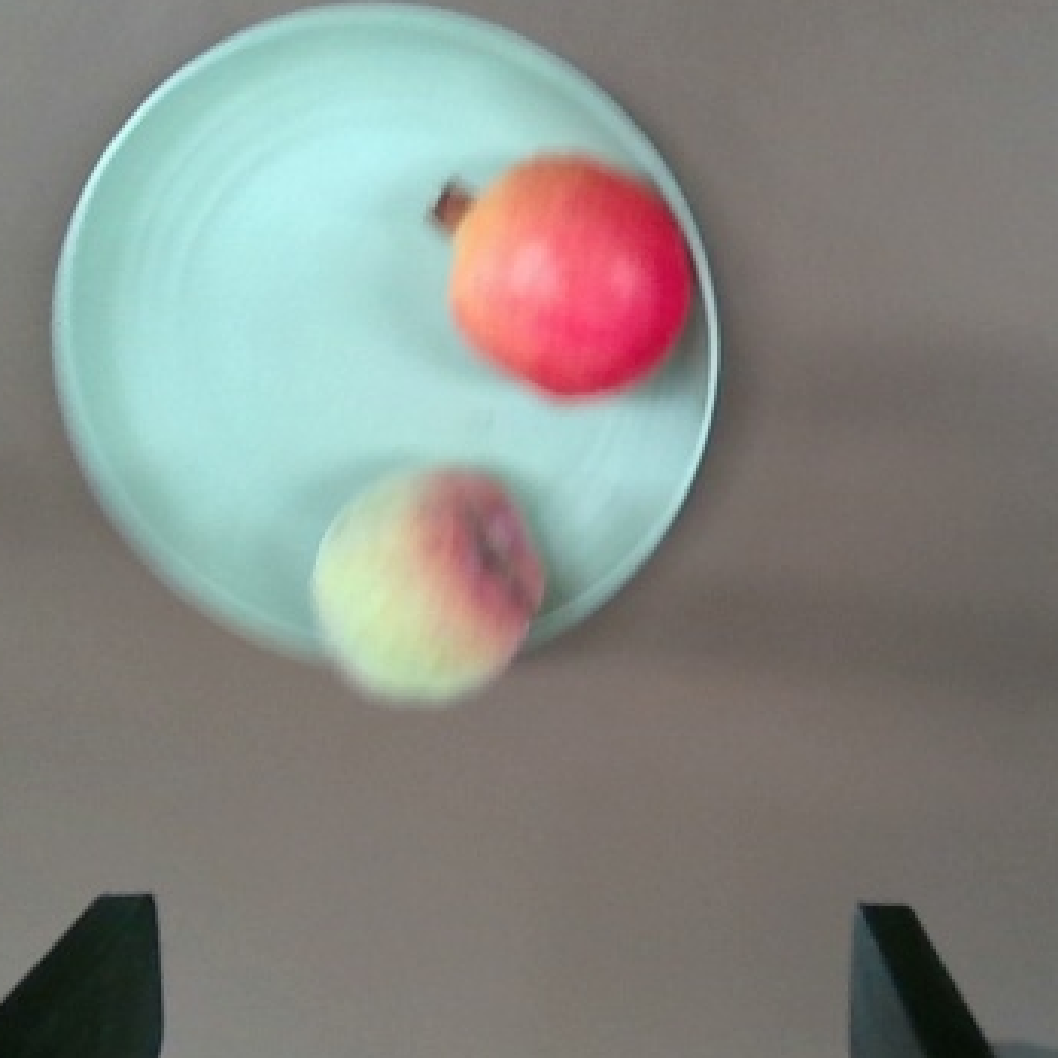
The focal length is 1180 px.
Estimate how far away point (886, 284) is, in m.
0.412
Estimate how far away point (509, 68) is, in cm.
37.5
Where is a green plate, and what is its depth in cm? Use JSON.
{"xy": [259, 354], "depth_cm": 41.3}
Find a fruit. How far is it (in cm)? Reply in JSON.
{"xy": [427, 582], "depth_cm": 38.0}
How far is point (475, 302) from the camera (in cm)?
35.2
